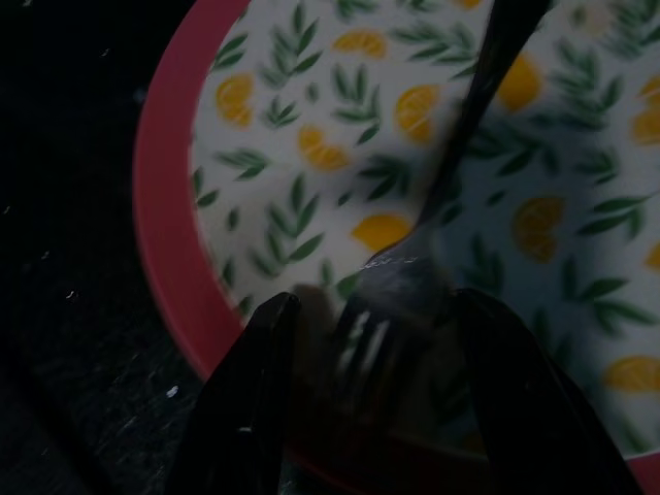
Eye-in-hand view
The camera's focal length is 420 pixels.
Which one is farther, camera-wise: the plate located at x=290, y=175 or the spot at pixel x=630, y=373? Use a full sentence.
Comparing how far the plate located at x=290, y=175 and the spot at pixel x=630, y=373 are from the camera, the farther is the plate located at x=290, y=175.
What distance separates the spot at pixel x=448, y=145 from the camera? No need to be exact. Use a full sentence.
Looking through the camera, the spot at pixel x=448, y=145 is about 12 centimeters away.
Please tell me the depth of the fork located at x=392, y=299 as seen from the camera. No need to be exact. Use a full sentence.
The image puts the fork located at x=392, y=299 at a depth of 10 centimeters.
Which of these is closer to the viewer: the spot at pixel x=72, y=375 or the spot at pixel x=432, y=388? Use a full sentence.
Of the two, the spot at pixel x=72, y=375 and the spot at pixel x=432, y=388, the one nearest the camera is the spot at pixel x=432, y=388.
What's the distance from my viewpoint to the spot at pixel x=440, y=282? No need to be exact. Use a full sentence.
In this image, the depth of the spot at pixel x=440, y=282 is roughly 10 centimeters.
